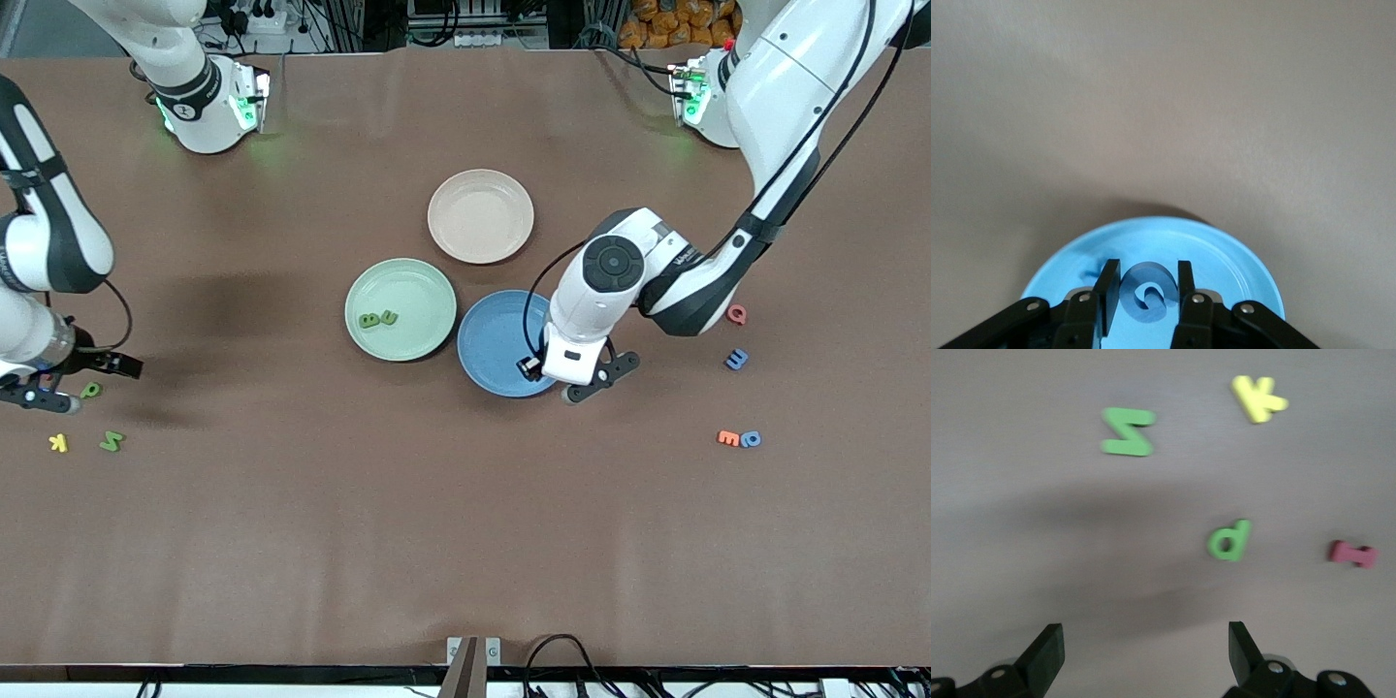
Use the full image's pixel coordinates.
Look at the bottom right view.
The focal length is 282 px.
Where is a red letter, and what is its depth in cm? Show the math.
Location: (1351, 554)
Edges: (1329, 549), (1375, 558)
Span in pixels = √((1375 - 1329)² + (558 - 549)²) = 47 px
Actual span ≈ 3.4 cm
Distance = focal length × actual span / span in pixels = 282 × 3.4 / 47 = 20.4 cm
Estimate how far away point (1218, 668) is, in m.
0.23
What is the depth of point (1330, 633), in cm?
23.2
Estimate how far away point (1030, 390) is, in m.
0.18
